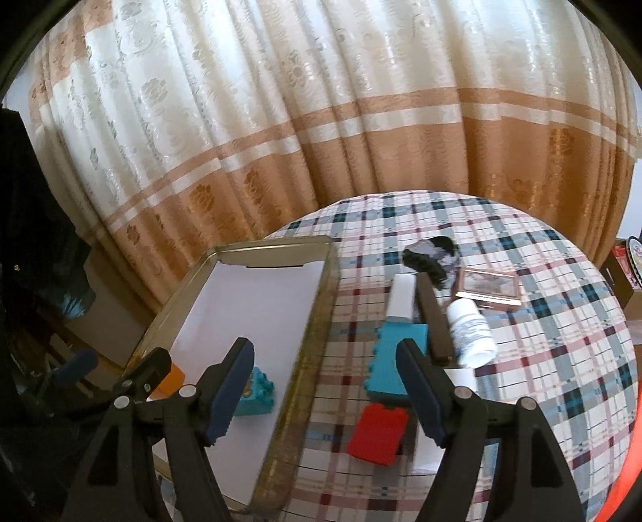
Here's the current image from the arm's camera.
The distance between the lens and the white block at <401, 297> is 0.21 m.
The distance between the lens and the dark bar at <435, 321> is 0.19 m.
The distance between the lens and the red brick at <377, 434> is 0.14 m.
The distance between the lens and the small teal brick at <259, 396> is 0.17 m.
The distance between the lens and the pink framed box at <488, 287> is 0.21 m.
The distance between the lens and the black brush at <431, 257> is 0.25 m.
